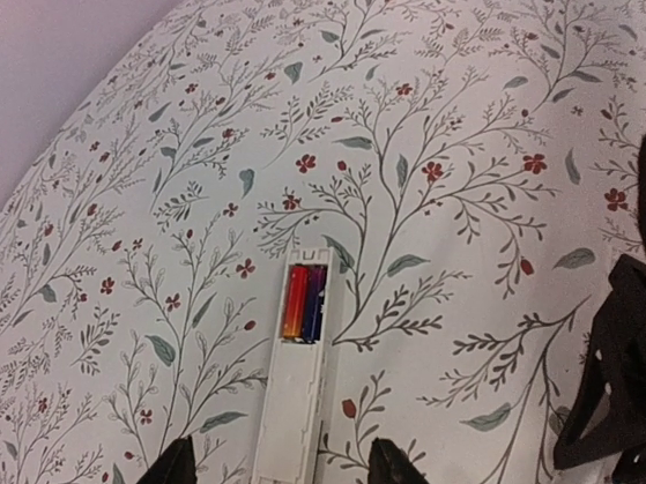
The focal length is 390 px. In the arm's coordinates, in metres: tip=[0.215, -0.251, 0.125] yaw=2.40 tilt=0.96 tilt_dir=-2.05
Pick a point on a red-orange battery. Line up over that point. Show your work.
Red-orange battery: at (298, 275)
Going straight down, the gripper lands at: (361, 447)
Gap right in the picture ≈ -0.027 m
Gap up in the picture ≈ 0.100 m
Picture right, in the arm's axes = (cos(yaw), sin(yaw)) = (cos(2.40), sin(2.40)) = (-0.737, 0.675)
Picture up, in the arm's axes = (-sin(yaw), cos(yaw)) = (-0.675, -0.737)
Move = gap right × picture right + gap up × picture up = -0.027 × (-0.737, 0.675) + 0.100 × (-0.675, -0.737) = (-0.048, -0.092) m
New position = tip + move = (0.215, -0.251) + (-0.048, -0.092) = (0.167, -0.343) m
Length of the move = √((-0.048)² + (-0.092)²) = 0.104 m
Lined up to begin with (within 0.02 m)? 0.104 ≥ 0.02, so no
